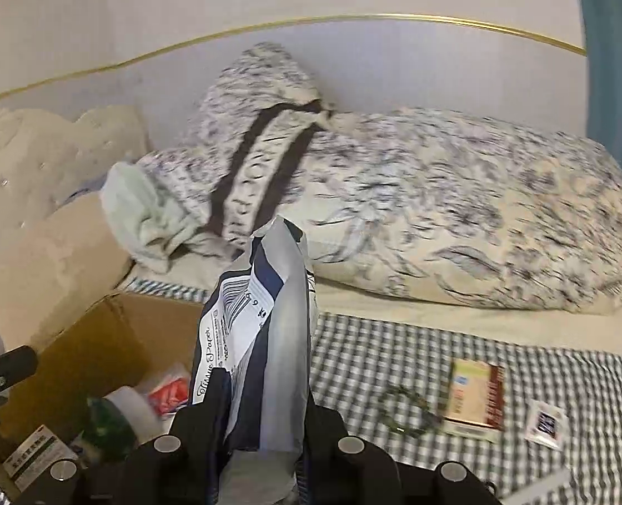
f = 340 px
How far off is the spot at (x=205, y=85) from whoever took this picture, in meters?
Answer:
1.341 meters, roughly.
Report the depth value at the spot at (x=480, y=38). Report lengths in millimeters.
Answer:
It's 908 millimeters away.
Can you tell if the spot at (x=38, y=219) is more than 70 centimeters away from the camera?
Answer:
Yep
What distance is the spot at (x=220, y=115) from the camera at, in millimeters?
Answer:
The camera is 791 millimeters from the spot at (x=220, y=115).
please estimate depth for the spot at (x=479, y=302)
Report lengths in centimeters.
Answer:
About 52.8 centimeters.
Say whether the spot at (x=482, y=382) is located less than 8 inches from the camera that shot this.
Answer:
Nope
